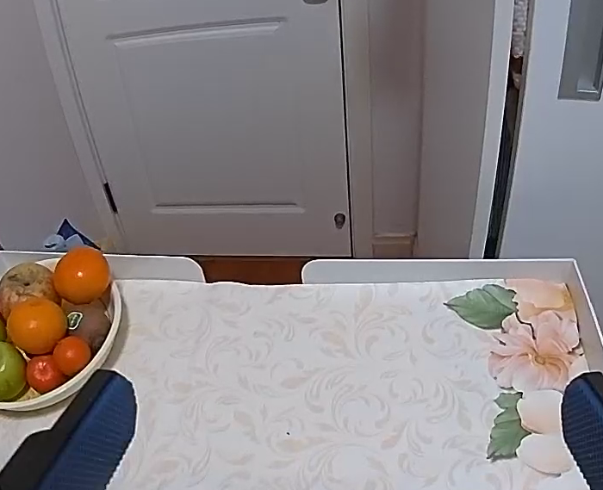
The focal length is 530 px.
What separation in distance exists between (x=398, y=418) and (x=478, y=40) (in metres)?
0.374

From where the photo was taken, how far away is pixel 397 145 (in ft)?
4.542

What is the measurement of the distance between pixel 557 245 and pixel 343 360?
29.4 centimetres

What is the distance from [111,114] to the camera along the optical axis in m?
1.416

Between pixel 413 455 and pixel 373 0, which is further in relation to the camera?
pixel 373 0

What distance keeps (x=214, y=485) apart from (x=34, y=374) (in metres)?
0.195

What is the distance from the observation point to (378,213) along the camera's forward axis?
5.070 ft

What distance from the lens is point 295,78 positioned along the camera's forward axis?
1.296 meters

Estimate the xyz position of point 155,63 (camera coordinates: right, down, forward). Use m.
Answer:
(-0.393, -0.476, 1.306)

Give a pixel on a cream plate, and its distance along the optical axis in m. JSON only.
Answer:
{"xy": [106, 344], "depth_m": 0.454}

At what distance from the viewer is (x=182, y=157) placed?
58.65 inches

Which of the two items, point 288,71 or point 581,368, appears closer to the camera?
point 581,368

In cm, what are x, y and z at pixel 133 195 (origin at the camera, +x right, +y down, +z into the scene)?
(-53.3, -15.4, 160.3)

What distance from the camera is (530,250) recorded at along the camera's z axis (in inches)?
22.23

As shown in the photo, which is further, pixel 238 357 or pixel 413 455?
pixel 238 357

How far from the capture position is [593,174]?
1.611 feet

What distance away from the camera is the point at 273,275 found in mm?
1658

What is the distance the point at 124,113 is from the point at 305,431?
1239 millimetres

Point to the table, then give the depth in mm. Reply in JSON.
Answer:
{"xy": [323, 459], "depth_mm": 387}
